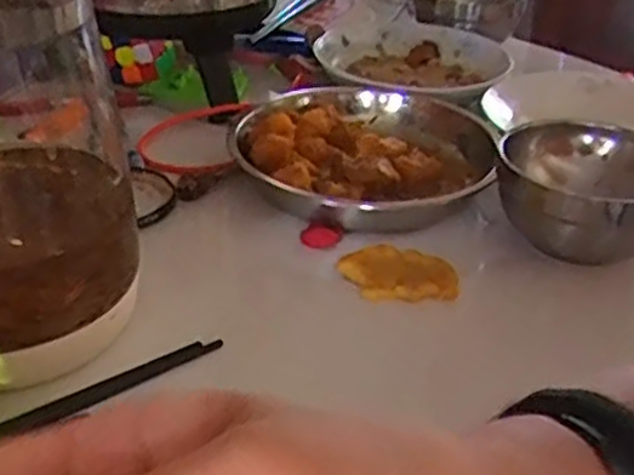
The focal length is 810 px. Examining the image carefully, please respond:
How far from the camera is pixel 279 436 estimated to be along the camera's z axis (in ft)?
0.511

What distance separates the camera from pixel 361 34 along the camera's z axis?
2.907ft

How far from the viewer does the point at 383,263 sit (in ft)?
1.742

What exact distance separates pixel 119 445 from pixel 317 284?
360 millimetres

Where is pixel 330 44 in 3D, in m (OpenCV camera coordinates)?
(0.013, -0.194, 0.817)

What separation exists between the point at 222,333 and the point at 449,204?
0.595 ft

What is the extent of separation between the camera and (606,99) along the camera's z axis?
0.723 m

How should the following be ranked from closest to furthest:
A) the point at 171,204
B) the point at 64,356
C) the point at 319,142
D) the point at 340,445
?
1. the point at 340,445
2. the point at 64,356
3. the point at 171,204
4. the point at 319,142

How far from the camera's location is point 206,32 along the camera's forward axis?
0.730 metres

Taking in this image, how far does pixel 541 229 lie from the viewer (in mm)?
544

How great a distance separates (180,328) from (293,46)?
40.2cm

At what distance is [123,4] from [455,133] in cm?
30.1

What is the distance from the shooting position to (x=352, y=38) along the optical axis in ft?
2.873

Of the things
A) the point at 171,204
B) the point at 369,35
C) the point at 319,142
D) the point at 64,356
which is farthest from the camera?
the point at 369,35

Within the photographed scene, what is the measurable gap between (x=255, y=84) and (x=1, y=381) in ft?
1.649

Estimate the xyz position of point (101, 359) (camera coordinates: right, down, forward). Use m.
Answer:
(-0.117, 0.066, 0.440)

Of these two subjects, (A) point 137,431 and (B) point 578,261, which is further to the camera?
(B) point 578,261

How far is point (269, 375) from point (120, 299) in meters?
0.160

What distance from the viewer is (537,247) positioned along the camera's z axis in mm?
560

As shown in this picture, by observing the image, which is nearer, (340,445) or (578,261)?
(340,445)

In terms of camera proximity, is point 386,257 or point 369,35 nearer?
point 386,257

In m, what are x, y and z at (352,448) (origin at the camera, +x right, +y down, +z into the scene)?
(0.007, 0.041, 0.159)

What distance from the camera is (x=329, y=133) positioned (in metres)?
0.682
